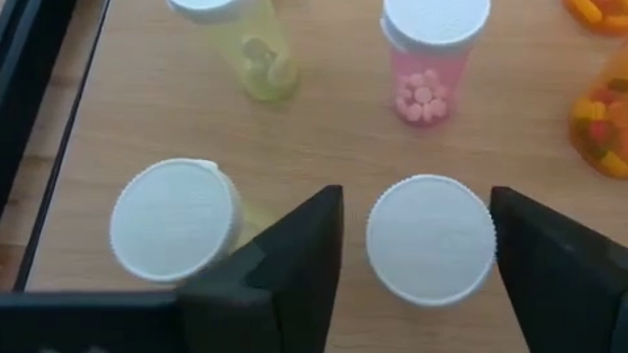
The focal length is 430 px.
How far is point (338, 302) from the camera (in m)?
0.144
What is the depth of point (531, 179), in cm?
15.7
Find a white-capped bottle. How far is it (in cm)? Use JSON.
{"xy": [430, 239], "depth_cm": 8.7}
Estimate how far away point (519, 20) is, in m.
0.180
